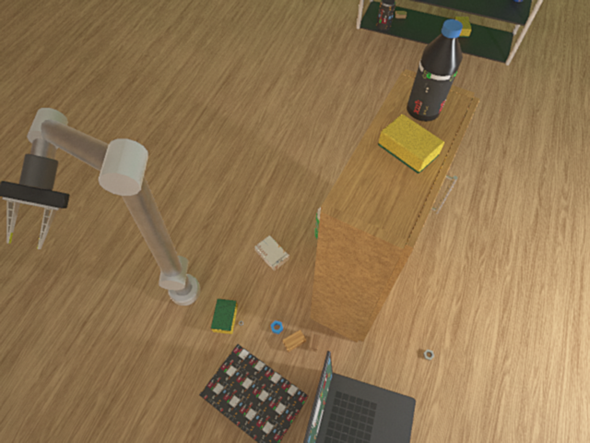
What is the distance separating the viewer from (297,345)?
3.927 feet

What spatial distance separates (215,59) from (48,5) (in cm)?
92.7

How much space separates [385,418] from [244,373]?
1.286 ft

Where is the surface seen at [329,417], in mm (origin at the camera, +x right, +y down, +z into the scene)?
(91, 514, 1107)

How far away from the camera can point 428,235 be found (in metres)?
1.39

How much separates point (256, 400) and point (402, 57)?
149.6 cm

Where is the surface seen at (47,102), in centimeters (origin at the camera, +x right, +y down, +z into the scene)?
(-99.8, -47.8, 170.0)

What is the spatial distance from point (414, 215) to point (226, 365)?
719 millimetres

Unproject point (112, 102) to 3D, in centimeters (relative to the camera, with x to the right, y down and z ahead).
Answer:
(-73.4, -47.8, 170.0)

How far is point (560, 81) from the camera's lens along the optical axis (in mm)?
1757

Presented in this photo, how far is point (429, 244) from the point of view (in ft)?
4.52

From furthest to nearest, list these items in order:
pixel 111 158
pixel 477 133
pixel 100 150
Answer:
pixel 477 133 > pixel 100 150 > pixel 111 158

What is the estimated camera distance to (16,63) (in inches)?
71.66

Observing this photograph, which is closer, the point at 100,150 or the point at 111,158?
the point at 111,158

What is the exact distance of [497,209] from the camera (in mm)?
1444

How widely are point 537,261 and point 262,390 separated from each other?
94.6 centimetres

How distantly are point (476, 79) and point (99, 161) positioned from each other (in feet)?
5.15

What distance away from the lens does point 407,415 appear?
1108mm

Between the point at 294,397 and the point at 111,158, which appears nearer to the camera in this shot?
the point at 111,158

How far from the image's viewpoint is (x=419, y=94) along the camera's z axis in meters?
0.79

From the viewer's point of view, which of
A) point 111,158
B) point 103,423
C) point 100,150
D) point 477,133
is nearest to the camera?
point 111,158

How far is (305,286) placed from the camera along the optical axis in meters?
1.30

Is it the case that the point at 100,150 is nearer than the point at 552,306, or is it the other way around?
the point at 100,150
